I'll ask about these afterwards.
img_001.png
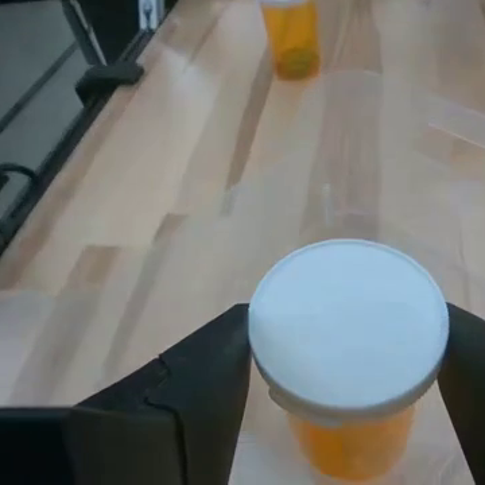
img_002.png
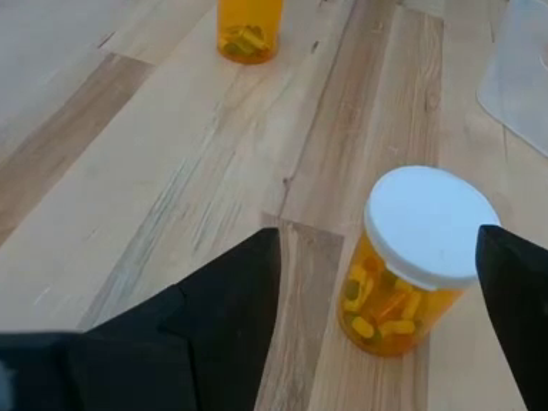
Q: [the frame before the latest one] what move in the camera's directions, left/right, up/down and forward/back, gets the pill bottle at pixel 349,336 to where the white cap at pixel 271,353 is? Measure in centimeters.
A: left by 1.6 centimeters; down by 0.4 centimeters; back by 0.0 centimeters
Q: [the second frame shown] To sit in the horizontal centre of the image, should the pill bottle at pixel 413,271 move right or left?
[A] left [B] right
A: A
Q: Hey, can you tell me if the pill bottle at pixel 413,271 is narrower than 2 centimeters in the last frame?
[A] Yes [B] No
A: B
